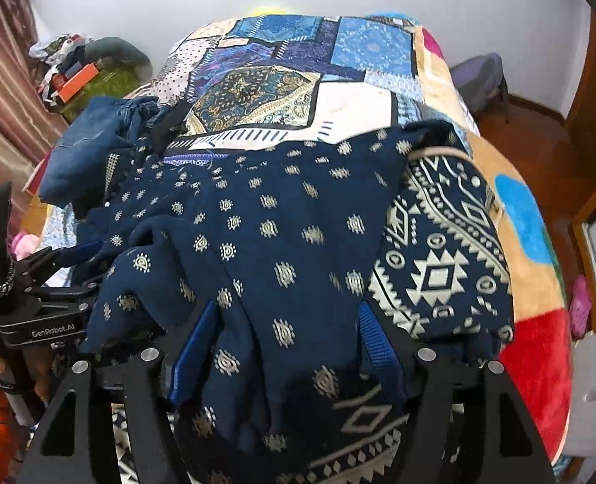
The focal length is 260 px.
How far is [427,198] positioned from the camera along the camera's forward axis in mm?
162

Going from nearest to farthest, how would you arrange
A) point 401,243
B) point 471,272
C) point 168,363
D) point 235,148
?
point 168,363, point 471,272, point 401,243, point 235,148

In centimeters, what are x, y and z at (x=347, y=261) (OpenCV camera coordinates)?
(2.6, 1.0, 13.3)

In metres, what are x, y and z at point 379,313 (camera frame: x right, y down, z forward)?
(0.034, 0.029, 0.099)

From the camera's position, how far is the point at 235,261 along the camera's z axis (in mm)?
126

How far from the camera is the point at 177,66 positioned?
1.604 ft

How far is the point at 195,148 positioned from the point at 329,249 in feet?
0.823

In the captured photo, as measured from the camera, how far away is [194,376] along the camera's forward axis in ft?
0.241

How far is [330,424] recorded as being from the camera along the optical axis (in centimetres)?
9.2

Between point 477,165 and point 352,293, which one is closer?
point 352,293

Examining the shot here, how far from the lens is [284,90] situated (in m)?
0.296

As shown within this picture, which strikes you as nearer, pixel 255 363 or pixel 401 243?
pixel 255 363

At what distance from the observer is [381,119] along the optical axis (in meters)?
0.222

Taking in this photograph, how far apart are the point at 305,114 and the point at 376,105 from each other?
82 millimetres

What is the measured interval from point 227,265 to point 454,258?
4.97 inches

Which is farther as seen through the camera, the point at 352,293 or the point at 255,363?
the point at 352,293

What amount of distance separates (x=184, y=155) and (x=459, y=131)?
1.088 feet

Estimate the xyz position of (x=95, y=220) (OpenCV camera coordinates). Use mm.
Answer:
(-258, -28, 252)

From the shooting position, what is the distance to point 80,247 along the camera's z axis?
0.615ft

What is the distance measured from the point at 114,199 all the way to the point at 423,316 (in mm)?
365

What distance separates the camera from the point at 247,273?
123 mm

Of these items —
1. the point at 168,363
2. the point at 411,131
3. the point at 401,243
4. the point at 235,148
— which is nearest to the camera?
the point at 168,363

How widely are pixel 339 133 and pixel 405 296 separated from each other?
6.51 inches
